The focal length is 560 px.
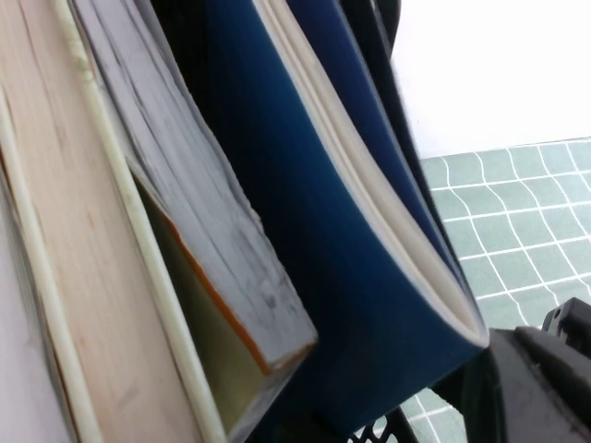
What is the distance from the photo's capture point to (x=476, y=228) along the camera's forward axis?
1.873 feet

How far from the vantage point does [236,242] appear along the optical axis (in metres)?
0.13

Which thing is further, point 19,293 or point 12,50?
point 12,50

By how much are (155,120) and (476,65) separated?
445 millimetres

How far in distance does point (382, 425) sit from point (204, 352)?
0.728 feet

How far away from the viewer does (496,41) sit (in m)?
0.50

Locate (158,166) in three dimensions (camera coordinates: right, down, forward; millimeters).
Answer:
(-33, -14, 133)

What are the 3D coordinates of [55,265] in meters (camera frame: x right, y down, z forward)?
(-0.046, 0.007, 0.108)

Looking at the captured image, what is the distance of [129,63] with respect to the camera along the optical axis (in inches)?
5.82

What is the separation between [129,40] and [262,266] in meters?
0.07

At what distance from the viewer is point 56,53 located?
137 millimetres

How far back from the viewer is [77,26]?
146mm

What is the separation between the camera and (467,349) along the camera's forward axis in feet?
0.37

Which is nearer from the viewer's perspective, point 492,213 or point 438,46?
point 438,46

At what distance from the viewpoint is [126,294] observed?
0.11 metres

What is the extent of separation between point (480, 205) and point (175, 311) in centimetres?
53.2

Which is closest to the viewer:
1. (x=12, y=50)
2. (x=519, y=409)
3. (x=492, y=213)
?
(x=519, y=409)
